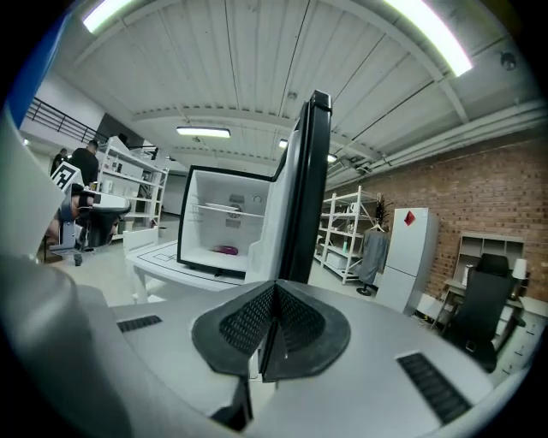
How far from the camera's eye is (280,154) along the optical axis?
3432 millimetres

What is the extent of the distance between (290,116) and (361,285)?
3.54 metres

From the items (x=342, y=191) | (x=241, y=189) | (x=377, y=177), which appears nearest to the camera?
(x=241, y=189)

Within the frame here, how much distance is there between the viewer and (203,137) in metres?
2.79

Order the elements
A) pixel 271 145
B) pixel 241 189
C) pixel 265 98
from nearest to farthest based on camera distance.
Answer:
pixel 241 189 → pixel 265 98 → pixel 271 145

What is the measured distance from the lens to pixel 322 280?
247.6cm

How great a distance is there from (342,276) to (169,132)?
17.907 feet

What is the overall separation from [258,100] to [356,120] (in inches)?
64.69

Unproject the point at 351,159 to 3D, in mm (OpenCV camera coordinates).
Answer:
(1852, -1458, 2794)

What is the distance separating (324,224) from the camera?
415.8 cm

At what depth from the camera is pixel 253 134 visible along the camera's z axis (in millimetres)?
2636

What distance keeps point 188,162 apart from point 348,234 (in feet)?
18.33

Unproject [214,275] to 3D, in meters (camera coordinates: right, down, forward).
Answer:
(-0.286, 0.266, 0.530)

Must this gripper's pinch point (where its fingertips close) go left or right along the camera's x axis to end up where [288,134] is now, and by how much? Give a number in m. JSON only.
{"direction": "right", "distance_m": 0.246}

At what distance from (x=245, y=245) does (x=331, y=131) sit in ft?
8.47

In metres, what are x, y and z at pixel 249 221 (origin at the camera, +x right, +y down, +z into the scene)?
(-0.161, 0.018, 0.748)

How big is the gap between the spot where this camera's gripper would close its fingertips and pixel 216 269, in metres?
0.55

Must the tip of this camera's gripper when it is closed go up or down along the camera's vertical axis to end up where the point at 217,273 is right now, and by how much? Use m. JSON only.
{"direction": "down", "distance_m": 0.203}

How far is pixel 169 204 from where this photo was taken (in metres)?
4.36

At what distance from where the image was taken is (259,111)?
1.90m

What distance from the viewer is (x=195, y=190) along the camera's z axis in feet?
1.83

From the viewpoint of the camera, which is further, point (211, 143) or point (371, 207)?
point (211, 143)

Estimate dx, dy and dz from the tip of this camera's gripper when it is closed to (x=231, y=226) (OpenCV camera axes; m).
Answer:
(-0.262, -0.004, 0.634)

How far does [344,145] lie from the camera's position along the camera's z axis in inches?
85.39

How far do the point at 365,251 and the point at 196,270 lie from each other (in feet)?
8.16

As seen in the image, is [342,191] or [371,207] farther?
[342,191]
